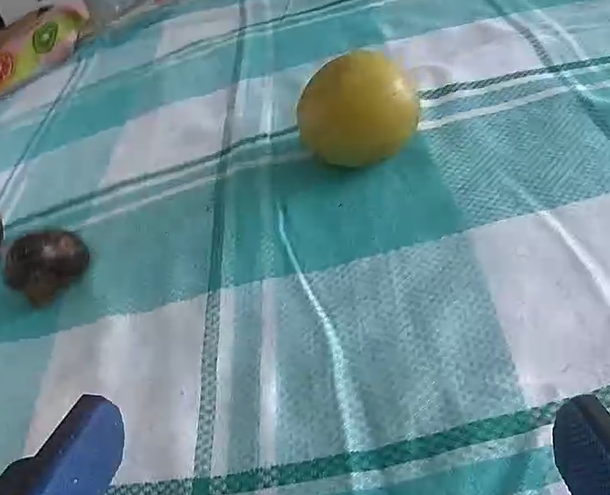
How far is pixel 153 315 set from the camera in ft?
0.693

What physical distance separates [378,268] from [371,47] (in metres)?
0.180

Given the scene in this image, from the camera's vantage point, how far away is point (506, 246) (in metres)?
0.183

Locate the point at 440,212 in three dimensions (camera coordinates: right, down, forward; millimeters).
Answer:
(51, -13, 205)

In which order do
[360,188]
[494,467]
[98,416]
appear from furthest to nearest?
[360,188] → [494,467] → [98,416]

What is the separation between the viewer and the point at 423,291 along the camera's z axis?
0.591ft

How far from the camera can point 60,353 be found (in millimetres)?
212

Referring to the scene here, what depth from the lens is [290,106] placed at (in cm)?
29.4

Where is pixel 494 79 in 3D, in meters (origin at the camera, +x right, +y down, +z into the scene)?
(0.095, -0.085, 0.257)

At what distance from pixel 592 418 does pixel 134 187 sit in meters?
0.251

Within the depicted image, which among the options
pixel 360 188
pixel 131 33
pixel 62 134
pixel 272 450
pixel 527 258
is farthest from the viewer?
pixel 131 33

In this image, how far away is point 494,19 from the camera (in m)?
0.307

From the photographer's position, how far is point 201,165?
27.8 cm

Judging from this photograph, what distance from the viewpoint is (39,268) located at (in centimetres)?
21.8

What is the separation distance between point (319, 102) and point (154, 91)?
0.640 ft

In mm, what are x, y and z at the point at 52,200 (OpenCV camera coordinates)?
(-152, -28, 307)

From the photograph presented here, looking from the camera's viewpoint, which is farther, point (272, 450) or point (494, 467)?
point (272, 450)

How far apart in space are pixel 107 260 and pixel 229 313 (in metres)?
0.081

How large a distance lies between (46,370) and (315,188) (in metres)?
0.139

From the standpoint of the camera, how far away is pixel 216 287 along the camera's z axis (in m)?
0.211

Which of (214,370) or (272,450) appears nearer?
(272,450)

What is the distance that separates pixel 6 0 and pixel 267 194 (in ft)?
10.246

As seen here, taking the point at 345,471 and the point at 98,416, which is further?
the point at 345,471
